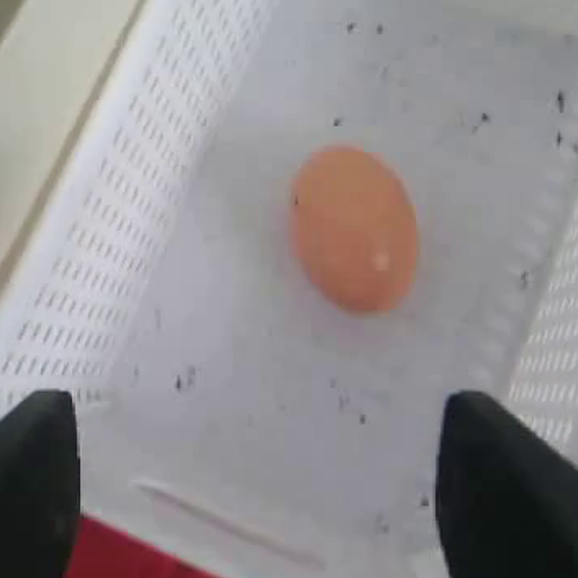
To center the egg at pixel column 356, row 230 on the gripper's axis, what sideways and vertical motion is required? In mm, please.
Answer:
It's 38 millimeters right and 28 millimeters down in the gripper's frame.
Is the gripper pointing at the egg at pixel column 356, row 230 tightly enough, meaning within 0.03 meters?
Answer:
No
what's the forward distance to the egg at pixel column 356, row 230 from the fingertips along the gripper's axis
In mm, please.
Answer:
Around 161 millimeters forward.
